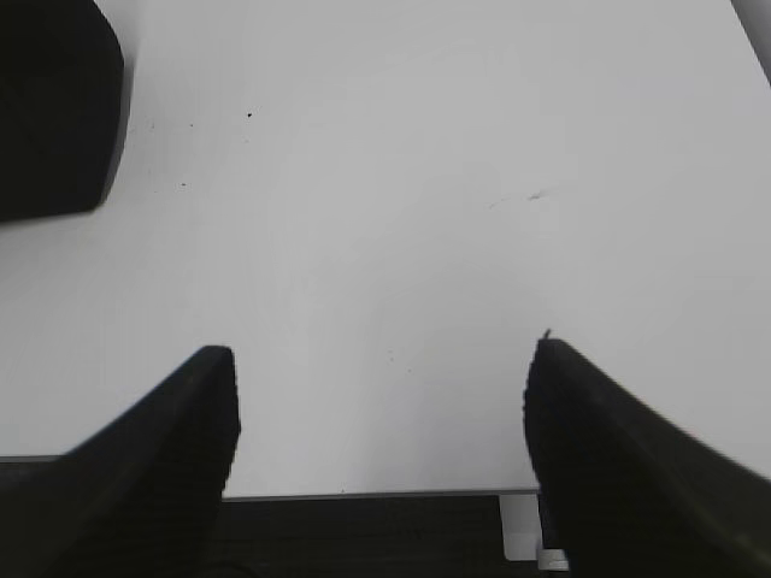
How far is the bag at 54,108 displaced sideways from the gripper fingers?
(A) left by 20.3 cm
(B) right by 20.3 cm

A

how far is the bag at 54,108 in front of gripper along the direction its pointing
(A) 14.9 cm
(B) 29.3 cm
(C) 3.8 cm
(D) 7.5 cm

B

